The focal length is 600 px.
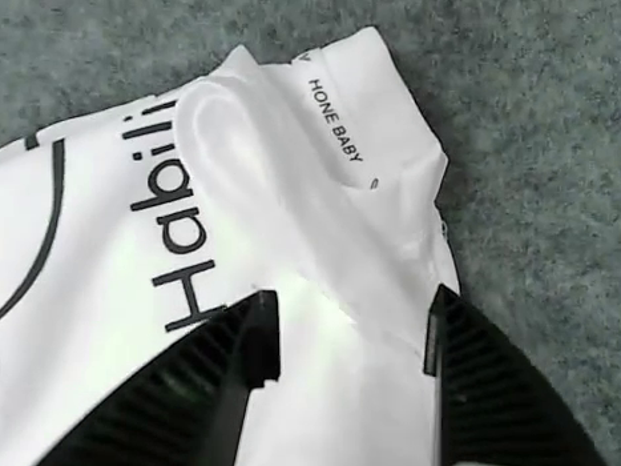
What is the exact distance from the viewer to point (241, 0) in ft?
0.70

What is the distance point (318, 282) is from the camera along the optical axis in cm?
18.3

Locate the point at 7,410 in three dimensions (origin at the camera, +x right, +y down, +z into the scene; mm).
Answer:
(-93, 54, 187)

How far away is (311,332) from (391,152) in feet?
0.20

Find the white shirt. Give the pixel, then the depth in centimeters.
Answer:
(92, 244), 19.1 centimeters

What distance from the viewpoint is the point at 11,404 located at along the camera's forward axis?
188 mm

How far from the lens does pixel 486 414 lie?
9.2cm

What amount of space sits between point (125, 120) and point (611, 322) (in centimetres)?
18.3

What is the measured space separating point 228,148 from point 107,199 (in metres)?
0.04

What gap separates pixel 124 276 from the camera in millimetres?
191

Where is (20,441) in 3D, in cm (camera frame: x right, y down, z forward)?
(-8.9, 6.4, 18.7)

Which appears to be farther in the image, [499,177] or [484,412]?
[499,177]

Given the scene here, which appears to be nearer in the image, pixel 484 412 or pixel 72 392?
pixel 484 412

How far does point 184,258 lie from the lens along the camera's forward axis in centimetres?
19.0

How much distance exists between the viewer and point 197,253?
0.19 meters

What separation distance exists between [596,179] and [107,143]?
6.75 inches

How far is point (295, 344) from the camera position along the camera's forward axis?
0.18 m

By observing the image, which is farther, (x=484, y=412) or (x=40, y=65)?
(x=40, y=65)
